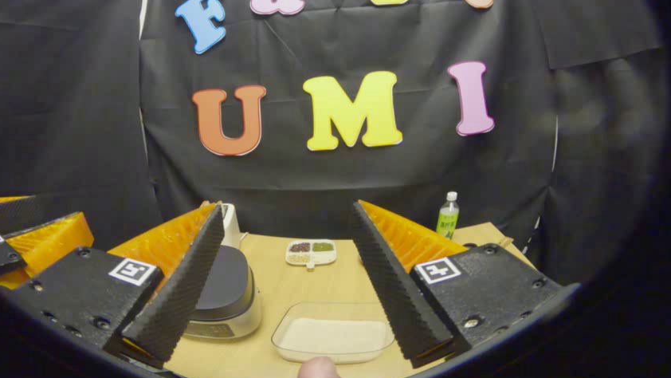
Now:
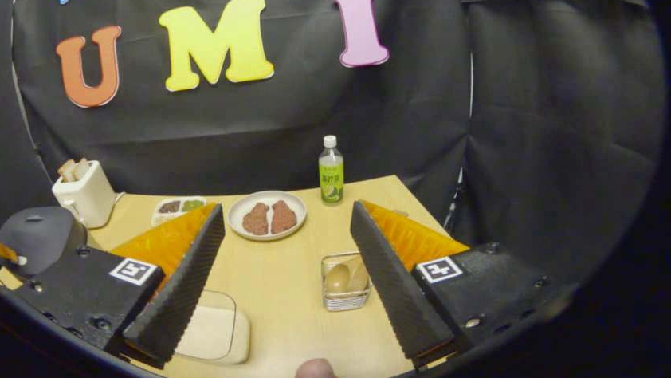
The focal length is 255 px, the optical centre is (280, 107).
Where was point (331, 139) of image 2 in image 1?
[452, 194]
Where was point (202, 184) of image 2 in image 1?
[330, 229]
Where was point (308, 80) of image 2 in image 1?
[430, 146]
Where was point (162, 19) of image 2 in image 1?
[305, 86]
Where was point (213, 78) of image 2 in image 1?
[350, 142]
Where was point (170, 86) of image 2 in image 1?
[311, 146]
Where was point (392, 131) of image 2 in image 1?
[489, 189]
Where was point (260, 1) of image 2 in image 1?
[393, 77]
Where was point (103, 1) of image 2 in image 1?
[245, 59]
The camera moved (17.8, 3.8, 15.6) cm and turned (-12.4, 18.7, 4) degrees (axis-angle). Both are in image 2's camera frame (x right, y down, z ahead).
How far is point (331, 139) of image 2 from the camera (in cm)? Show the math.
Match in image 1: (452, 194)
Lens distortion: too large to triangulate
Depth ≈ 61.7 cm
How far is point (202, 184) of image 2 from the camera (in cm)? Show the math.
Match in image 1: (330, 229)
Lens distortion: too large to triangulate
Depth ≈ 85.0 cm
